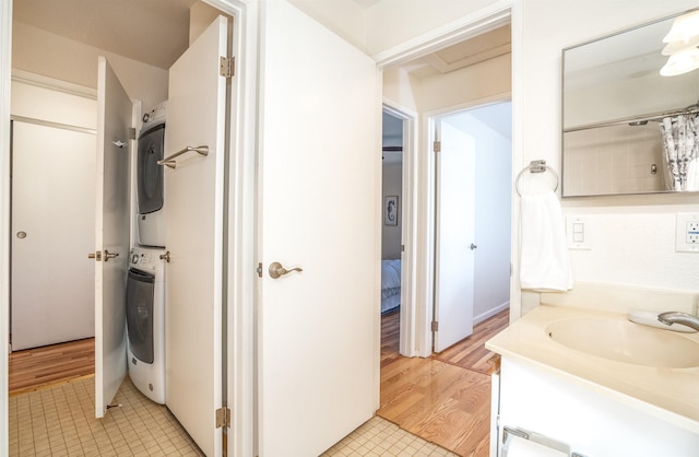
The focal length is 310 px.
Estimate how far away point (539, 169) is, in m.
1.223
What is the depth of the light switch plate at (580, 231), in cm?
114.3
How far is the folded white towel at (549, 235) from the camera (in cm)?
116.4
